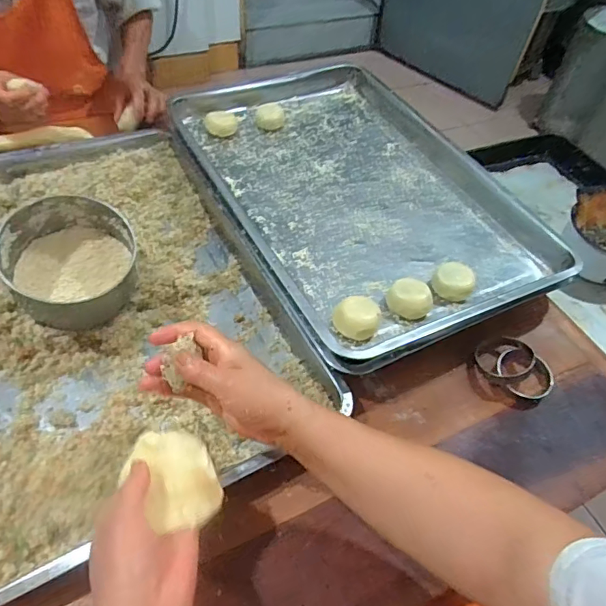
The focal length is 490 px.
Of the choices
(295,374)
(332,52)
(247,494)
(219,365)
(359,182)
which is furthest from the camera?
(332,52)

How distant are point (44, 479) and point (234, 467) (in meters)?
0.181

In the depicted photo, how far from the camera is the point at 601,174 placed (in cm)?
92.2

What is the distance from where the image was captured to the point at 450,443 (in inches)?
21.82

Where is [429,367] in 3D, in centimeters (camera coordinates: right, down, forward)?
(15.3, 7.8, 58.7)

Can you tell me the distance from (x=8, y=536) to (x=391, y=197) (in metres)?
0.630

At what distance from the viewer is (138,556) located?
328mm

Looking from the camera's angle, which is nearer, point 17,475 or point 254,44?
point 17,475

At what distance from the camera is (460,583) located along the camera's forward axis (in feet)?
1.166

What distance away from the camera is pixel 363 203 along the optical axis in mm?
736

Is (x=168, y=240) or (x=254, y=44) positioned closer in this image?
(x=168, y=240)

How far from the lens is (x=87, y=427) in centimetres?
51.6

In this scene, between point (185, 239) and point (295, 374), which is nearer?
point (295, 374)

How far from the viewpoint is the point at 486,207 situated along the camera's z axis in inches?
28.83

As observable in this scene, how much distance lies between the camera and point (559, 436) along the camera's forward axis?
54.6cm

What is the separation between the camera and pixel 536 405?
1.865ft

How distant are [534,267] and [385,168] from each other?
28.0 centimetres

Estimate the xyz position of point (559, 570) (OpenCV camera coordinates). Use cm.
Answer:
(16.0, 16.6, 30.2)

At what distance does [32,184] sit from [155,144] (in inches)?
7.91

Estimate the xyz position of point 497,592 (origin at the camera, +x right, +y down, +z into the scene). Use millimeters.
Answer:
(135, 201, 338)

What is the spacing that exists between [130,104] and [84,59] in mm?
133

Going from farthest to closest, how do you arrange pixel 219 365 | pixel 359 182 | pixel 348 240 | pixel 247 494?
pixel 359 182 → pixel 348 240 → pixel 247 494 → pixel 219 365

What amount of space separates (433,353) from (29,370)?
472 millimetres
